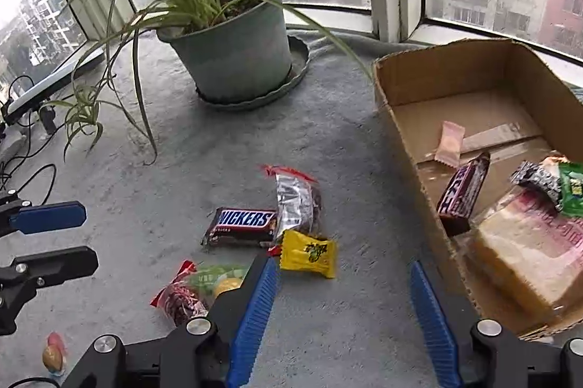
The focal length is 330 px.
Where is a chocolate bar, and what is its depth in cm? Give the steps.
Pixel: (233, 225)
Opposite edges: (238, 245), (240, 209)
Apparent size = √((240 - 238)² + (245 - 209)²) = 36 px
Actual size ≈ 3.0 cm
Depth = focal length · actual size / apparent size = 330 · 3.0 / 36 = 27.5 cm
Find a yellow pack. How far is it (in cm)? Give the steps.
Pixel: (310, 254)
Opposite edges: (306, 270), (312, 238)
Apparent size = √((312 - 306)² + (270 - 238)²) = 33 px
Actual size ≈ 2.4 cm
Depth = focal length · actual size / apparent size = 330 · 2.4 / 33 = 24.0 cm
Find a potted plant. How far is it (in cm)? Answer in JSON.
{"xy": [225, 30], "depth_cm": 27.2}
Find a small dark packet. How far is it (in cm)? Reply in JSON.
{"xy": [457, 202], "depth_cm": 22.1}
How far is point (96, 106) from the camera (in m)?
0.364
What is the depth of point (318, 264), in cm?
23.0
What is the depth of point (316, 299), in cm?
23.2
